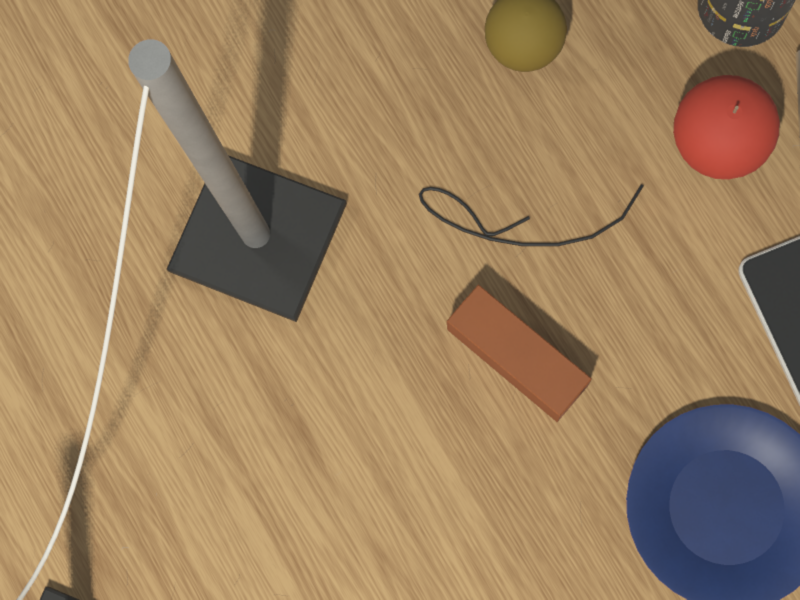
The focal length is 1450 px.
The width across the block at pixel (518, 353) works out to 0.042m.
The plate at pixel (719, 505) is at a depth of 1.122m.
The segment joining the plate at pixel (719, 505) and the ball at pixel (525, 33) has a length of 0.398m.
